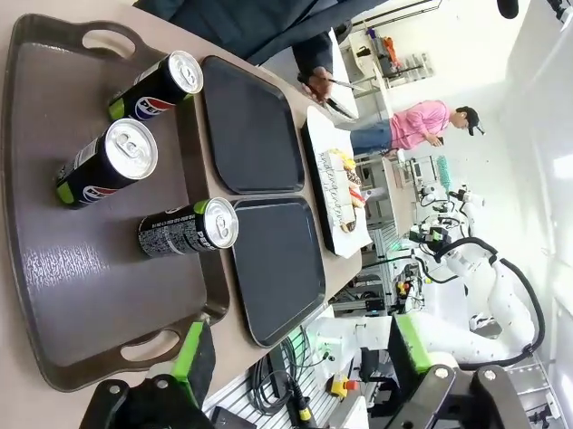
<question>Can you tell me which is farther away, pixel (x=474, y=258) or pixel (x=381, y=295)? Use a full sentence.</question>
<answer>Comparing pixel (x=474, y=258) with pixel (x=381, y=295), the object at greater depth is pixel (x=381, y=295).</answer>
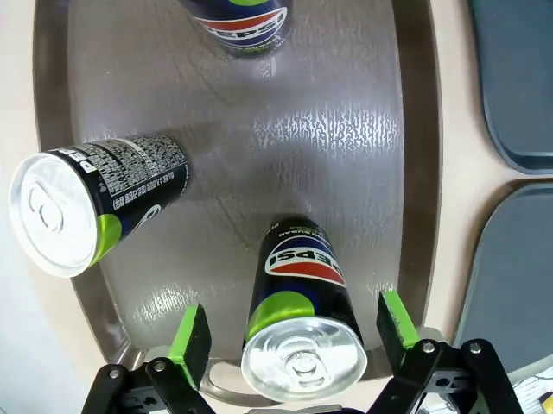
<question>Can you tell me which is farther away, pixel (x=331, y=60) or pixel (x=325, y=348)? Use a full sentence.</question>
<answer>Comparing pixel (x=331, y=60) with pixel (x=325, y=348), the object at greater depth is pixel (x=331, y=60).</answer>
